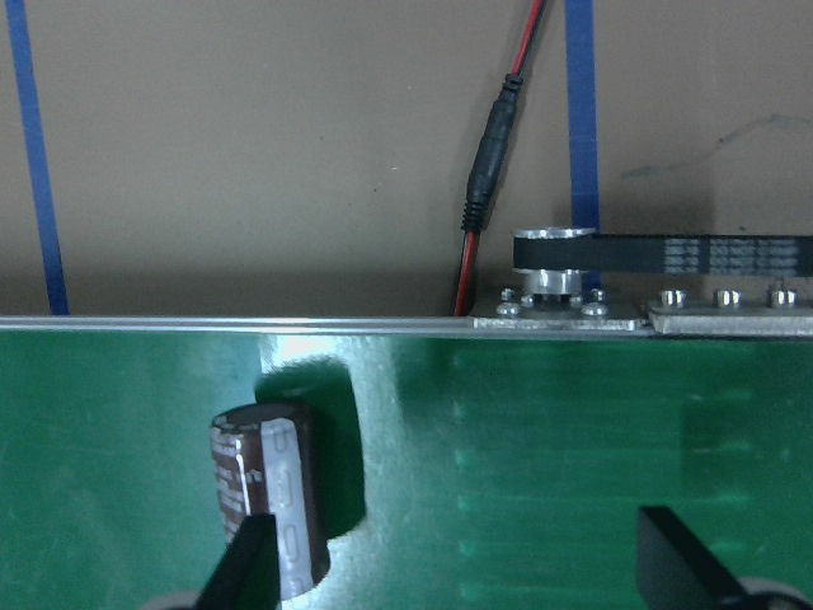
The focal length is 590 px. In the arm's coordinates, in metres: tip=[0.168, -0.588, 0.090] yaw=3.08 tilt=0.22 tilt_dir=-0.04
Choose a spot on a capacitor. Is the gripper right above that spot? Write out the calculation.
Capacitor: at (267, 489)
Where the gripper would land: (463, 490)
Offset right in the picture ~ -0.060 m
Offset up in the picture ~ 0.000 m
Picture right, in the arm's axes = (cos(yaw), sin(yaw)) = (cos(3.08), sin(3.08)) = (-0.998, 0.062)
Picture up, in the arm's axes = (-sin(yaw), cos(yaw)) = (-0.062, -0.998)
Move = offset right * picture right + offset up * picture up = -0.060 * (-0.998, 0.062) + 0.000 * (-0.062, -0.998) = (0.060, -0.004) m
Goal = tip + move = (0.168, -0.588) + (0.060, -0.004) = (0.228, -0.592) m
Distance to move = sqrt(0.060**2 + (-0.004)**2) = 0.060 m
Lined up (within 0.02 m)? 0.060 >= 0.02, so no
